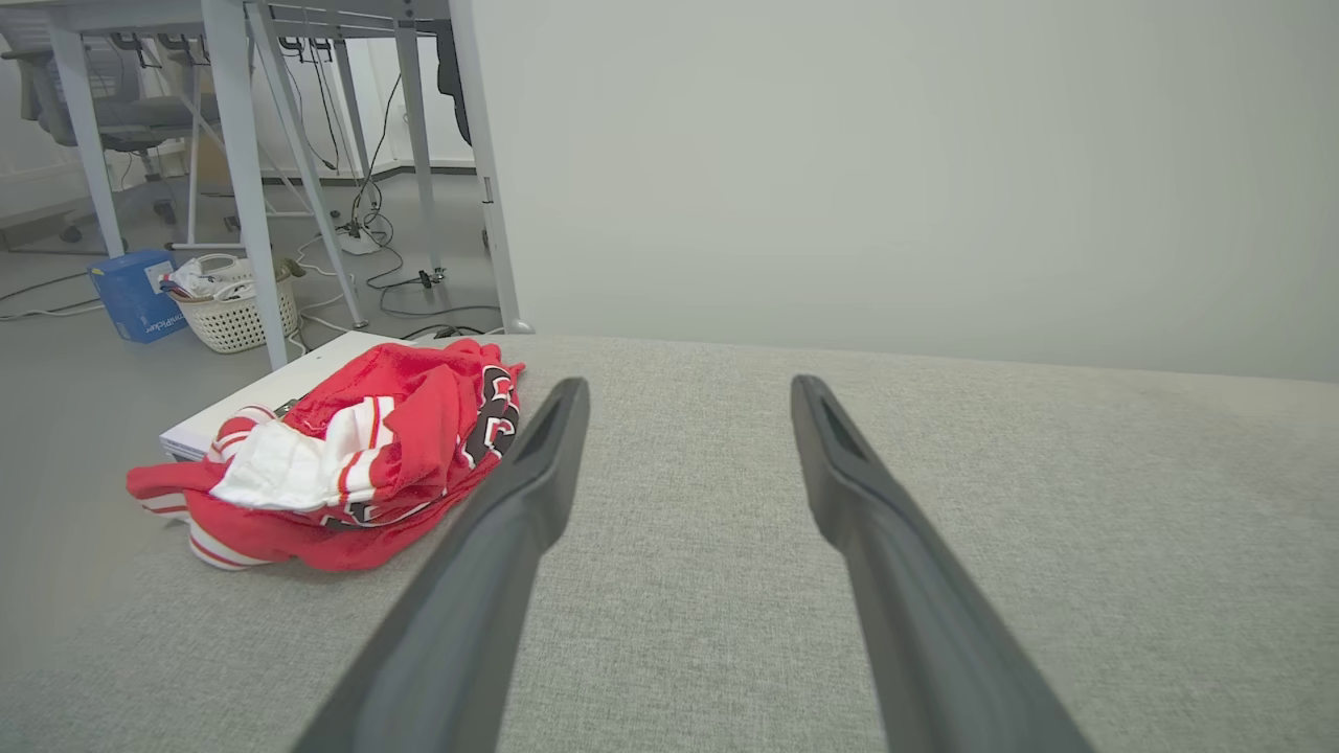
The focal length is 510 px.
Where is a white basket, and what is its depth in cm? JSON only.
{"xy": [236, 313], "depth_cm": 114.2}
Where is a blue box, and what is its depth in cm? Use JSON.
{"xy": [132, 303], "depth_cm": 117.8}
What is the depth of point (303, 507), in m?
0.215
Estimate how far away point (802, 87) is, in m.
0.550
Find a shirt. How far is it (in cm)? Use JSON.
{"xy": [346, 471], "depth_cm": 22.5}
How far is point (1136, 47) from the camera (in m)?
0.475
